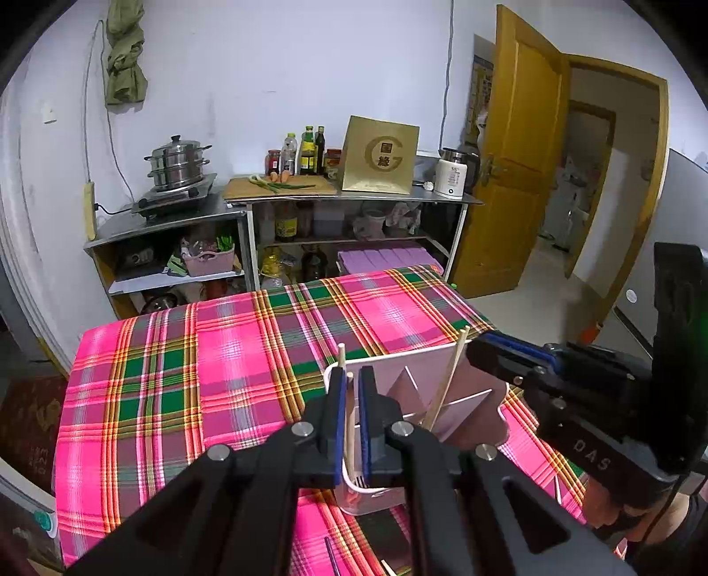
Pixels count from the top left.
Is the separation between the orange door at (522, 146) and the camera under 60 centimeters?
No
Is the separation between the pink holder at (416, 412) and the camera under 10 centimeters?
No
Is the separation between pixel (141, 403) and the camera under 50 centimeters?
Yes
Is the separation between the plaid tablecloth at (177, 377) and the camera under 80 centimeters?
Yes
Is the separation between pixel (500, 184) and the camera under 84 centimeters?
No
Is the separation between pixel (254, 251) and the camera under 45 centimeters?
No
